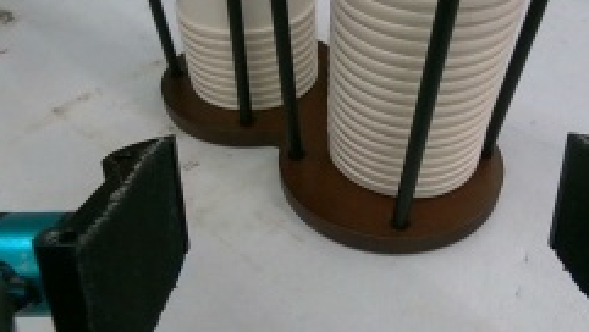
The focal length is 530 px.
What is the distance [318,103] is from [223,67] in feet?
0.18

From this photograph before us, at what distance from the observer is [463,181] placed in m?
0.23

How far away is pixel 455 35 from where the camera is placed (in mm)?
181

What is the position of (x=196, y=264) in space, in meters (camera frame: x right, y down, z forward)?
(-0.041, 0.042, 0.224)

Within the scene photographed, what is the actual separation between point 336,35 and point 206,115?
0.10 metres

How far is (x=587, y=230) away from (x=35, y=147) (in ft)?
0.89

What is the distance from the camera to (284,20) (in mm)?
209

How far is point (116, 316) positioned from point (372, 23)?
0.14 m

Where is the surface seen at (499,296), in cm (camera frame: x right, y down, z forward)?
(8.2, 5.2, 20.4)

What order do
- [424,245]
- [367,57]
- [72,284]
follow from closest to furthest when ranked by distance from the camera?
[72,284] < [367,57] < [424,245]

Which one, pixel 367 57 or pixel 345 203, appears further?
pixel 345 203

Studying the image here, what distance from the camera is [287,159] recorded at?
0.838 ft

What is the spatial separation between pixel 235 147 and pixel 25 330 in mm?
128

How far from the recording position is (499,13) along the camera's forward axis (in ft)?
0.59

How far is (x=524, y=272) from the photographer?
0.21 m

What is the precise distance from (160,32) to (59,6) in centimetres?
16.7

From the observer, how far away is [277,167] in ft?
0.88

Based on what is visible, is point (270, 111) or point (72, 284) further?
point (270, 111)

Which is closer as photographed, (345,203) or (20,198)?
(345,203)

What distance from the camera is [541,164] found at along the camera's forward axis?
0.855ft

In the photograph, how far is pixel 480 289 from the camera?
0.680ft

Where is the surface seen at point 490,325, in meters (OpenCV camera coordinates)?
(0.075, 0.061, 0.195)

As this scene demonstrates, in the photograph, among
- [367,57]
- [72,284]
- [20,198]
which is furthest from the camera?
[20,198]
